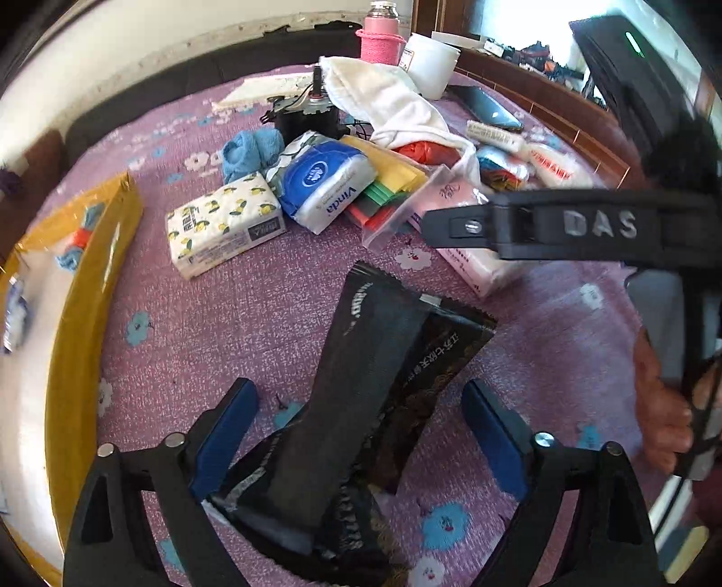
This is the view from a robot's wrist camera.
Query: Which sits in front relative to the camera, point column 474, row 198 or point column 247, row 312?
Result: Point column 247, row 312
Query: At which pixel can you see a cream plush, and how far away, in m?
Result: Cream plush not found
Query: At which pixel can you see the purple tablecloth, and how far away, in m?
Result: column 234, row 316, 0.135 meters
